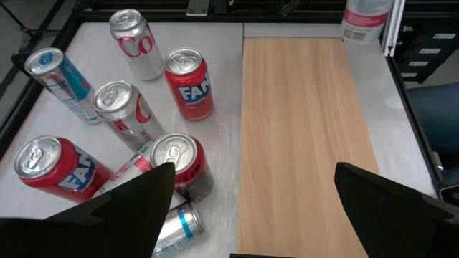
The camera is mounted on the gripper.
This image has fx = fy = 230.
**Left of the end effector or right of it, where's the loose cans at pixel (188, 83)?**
Left

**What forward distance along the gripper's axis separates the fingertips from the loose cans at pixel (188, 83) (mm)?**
Approx. 239 mm

